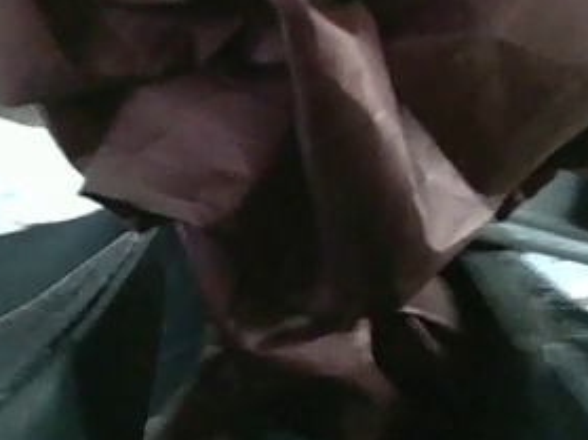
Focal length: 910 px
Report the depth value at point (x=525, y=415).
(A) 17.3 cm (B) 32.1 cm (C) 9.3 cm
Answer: (C)
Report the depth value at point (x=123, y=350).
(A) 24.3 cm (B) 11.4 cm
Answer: (B)
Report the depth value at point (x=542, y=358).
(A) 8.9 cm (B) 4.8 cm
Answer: (A)
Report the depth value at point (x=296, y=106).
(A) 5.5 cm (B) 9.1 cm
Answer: (B)
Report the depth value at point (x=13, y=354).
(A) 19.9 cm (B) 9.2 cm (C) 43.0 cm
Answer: (B)
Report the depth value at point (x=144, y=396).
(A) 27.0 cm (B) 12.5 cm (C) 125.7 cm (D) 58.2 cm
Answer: (B)
